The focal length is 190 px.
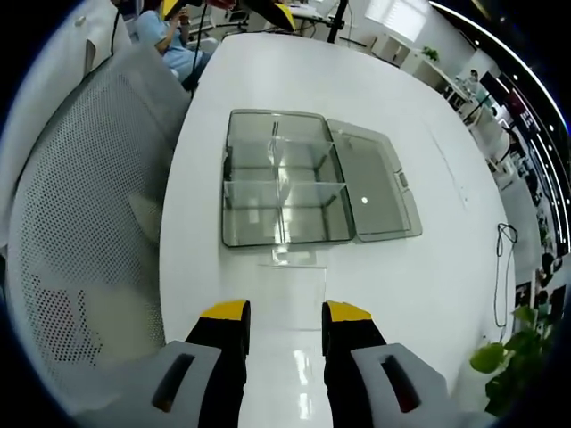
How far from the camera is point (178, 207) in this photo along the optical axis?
0.621 feet

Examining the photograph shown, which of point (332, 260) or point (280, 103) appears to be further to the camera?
point (280, 103)

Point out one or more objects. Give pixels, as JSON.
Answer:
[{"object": "grey mesh chair", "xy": [80, 223]}, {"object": "box", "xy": [281, 192]}]

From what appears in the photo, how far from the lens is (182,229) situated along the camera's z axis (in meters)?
0.182

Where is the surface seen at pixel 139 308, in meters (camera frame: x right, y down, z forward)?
(-0.153, 0.094, 0.135)

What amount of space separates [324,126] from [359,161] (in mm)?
64

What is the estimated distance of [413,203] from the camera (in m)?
0.213

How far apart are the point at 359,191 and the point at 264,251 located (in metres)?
0.126

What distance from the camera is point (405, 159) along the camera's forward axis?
11.40 inches

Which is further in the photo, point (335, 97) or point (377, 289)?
point (335, 97)

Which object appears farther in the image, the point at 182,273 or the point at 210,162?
the point at 210,162

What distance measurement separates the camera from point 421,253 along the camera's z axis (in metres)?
0.226

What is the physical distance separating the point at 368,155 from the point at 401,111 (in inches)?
11.97

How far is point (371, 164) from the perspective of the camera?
0.752 feet

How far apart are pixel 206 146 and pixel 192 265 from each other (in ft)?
0.502

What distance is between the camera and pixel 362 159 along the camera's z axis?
22.8cm

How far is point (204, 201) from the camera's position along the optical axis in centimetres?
19.8

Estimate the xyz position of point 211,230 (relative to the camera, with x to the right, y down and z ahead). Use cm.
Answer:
(-7.9, 1.3, 18.8)
